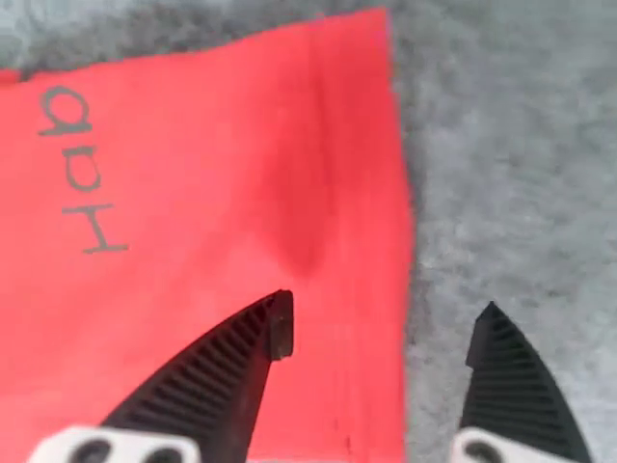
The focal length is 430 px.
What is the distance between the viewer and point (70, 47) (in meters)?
0.130

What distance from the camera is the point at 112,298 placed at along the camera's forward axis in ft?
0.501

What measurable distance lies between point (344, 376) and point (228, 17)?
0.139m

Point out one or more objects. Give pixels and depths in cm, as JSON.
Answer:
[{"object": "red shirt", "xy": [194, 194], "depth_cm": 13.8}]

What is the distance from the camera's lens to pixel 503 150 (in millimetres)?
139

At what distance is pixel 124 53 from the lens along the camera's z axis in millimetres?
130

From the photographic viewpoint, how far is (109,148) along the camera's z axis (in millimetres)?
138

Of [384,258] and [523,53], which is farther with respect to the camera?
[384,258]

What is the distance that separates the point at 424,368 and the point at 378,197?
8.3 centimetres

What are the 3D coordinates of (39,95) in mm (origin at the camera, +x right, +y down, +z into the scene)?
(-85, -42, 133)

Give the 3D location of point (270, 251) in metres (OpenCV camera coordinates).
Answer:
(-0.015, 0.006, 0.146)

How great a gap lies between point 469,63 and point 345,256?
73mm

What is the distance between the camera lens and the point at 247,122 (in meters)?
0.136

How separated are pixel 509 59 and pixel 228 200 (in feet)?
0.308

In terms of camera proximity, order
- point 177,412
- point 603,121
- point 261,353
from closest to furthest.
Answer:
point 177,412 < point 261,353 < point 603,121

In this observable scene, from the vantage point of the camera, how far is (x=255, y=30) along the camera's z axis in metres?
0.126

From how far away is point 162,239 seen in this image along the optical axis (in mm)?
144

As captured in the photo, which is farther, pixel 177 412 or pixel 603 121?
pixel 603 121
